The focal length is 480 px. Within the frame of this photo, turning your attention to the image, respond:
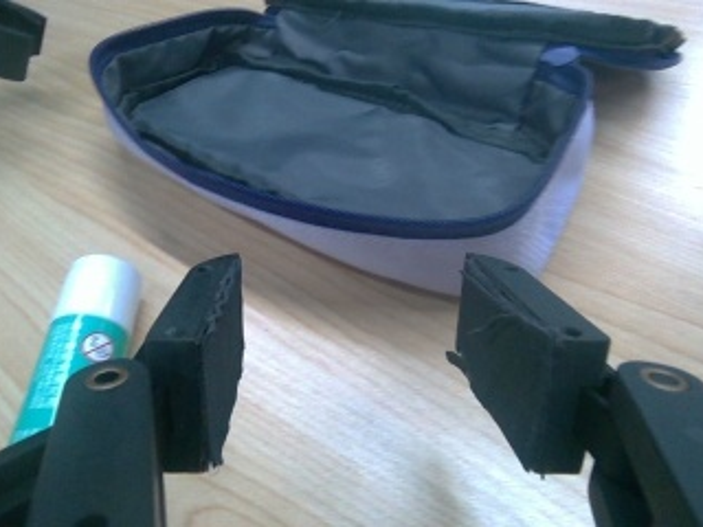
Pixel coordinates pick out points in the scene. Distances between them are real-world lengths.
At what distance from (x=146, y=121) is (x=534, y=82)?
181 millimetres

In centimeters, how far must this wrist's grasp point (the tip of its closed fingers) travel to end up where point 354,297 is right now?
6.1

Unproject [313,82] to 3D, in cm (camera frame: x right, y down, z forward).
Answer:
(-2.1, -9.8, 25.7)

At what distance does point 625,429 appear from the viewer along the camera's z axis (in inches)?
2.54

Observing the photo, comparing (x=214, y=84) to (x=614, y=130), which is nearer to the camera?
(x=614, y=130)

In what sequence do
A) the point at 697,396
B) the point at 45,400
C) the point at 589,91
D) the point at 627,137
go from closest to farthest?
the point at 697,396, the point at 45,400, the point at 589,91, the point at 627,137

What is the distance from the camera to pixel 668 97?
0.24 metres

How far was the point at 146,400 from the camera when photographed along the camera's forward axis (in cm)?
6.0

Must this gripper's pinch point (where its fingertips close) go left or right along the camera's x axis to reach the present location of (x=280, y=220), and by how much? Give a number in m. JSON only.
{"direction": "left", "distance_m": 0.023}

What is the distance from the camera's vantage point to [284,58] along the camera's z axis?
276mm

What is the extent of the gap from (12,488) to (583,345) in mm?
78

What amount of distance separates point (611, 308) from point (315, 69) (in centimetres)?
19.1

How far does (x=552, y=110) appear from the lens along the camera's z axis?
201 mm

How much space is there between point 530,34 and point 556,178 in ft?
0.28

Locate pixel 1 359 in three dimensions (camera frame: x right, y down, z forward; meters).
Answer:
(-0.127, 0.035, 0.162)

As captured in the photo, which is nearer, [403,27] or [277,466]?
[277,466]

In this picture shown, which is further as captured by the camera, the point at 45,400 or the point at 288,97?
the point at 288,97

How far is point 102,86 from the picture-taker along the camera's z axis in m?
0.20

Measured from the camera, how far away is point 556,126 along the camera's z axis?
7.89 inches

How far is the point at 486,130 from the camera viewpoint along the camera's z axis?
0.22 meters

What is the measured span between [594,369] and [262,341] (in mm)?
112

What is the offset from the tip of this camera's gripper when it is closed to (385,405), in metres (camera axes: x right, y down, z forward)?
(0.011, 0.037, 0.034)

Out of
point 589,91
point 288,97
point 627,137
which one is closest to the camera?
point 589,91

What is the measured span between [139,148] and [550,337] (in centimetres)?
16.7

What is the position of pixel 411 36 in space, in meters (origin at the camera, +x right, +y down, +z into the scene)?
(0.029, -0.112, 0.238)

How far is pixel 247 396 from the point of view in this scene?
150 mm

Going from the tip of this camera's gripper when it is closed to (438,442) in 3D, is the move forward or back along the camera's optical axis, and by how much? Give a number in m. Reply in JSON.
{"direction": "forward", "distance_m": 0.026}
